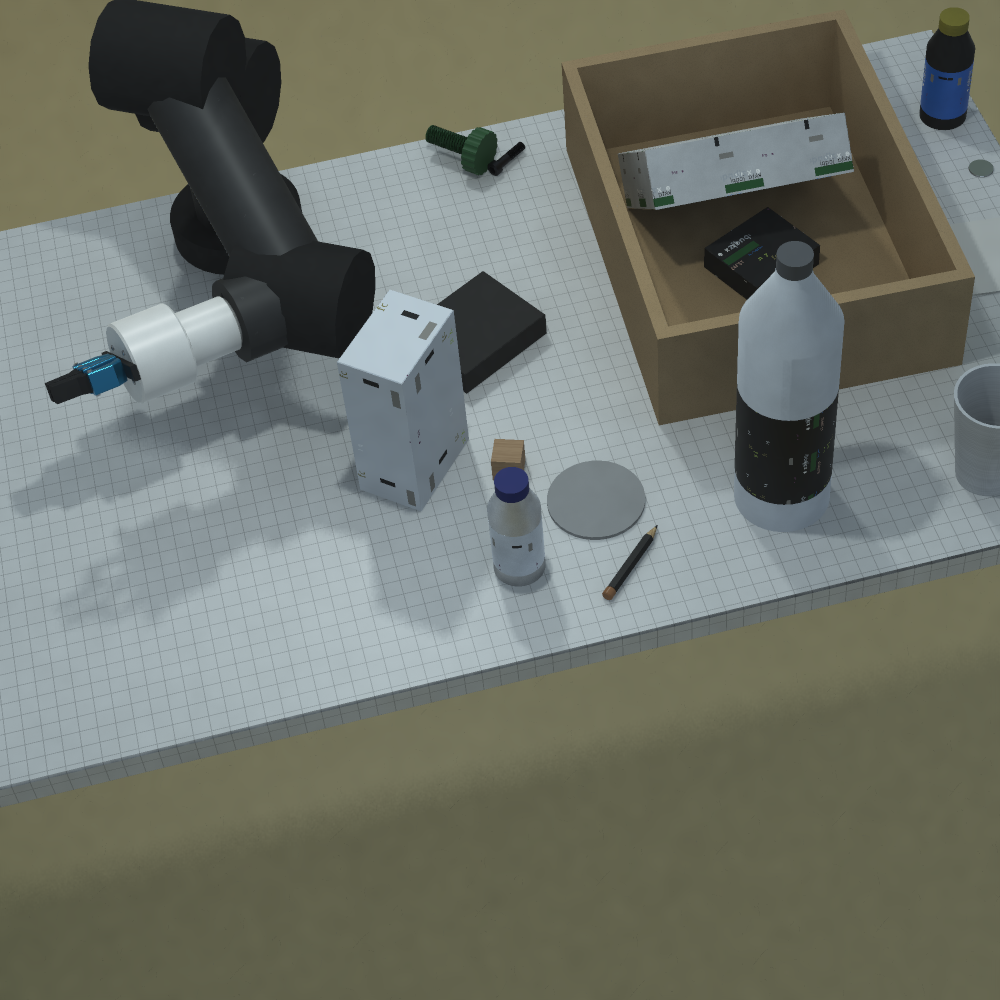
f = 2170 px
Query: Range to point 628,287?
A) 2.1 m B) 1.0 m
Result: A
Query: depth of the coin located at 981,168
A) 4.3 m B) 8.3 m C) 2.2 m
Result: C
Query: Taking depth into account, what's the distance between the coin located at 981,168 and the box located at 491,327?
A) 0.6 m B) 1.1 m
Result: A
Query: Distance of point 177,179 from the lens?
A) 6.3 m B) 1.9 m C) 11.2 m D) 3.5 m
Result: D
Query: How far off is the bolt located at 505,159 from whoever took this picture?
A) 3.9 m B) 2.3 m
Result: B
